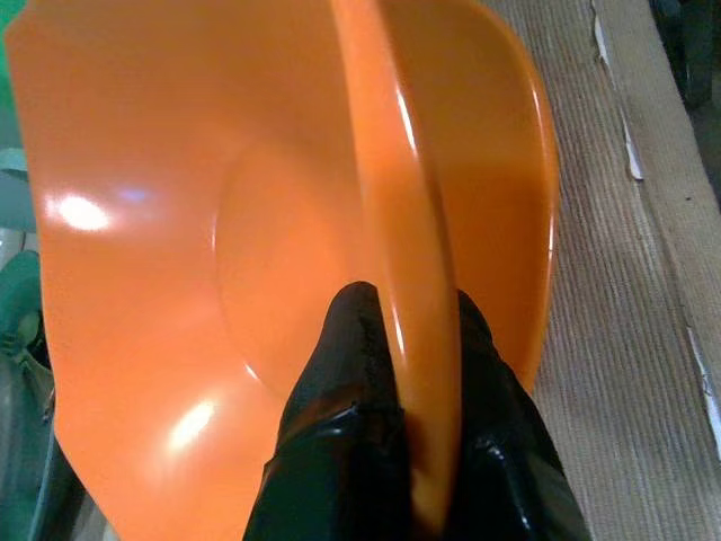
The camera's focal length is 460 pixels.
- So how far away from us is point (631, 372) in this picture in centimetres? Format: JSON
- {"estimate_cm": 11.6}
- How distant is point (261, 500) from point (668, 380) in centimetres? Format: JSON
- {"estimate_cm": 10.3}
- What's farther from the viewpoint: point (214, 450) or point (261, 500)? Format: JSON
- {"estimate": "point (214, 450)"}
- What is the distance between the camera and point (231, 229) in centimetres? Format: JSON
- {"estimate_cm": 17.8}
